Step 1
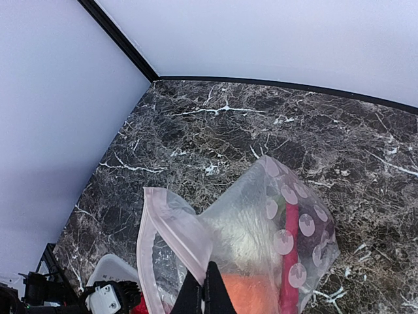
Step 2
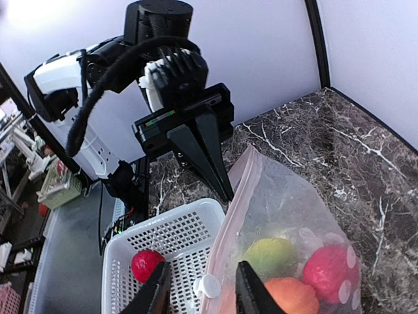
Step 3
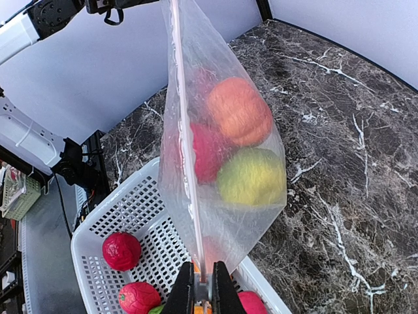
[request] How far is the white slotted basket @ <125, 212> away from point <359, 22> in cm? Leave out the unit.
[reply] 66.6
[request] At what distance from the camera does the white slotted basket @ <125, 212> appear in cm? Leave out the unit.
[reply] 38.5
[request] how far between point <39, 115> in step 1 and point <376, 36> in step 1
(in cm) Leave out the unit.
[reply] 82.8
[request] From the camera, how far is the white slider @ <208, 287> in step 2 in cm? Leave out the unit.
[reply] 12.1
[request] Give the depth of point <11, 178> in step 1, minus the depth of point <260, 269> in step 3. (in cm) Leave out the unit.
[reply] 18.3
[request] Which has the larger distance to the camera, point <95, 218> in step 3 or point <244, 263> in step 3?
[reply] point <95, 218> in step 3
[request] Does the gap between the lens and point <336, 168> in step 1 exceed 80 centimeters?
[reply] No
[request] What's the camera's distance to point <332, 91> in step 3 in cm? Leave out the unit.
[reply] 41.2
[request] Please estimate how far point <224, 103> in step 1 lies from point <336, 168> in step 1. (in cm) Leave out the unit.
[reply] 30.5
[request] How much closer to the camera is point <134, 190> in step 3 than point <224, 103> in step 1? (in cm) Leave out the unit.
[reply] 16.4
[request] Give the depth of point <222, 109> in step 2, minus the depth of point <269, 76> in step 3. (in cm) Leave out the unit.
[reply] -28.1
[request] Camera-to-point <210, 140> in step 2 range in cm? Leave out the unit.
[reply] 19.4
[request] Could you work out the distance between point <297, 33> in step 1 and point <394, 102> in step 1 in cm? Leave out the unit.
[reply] 25.4
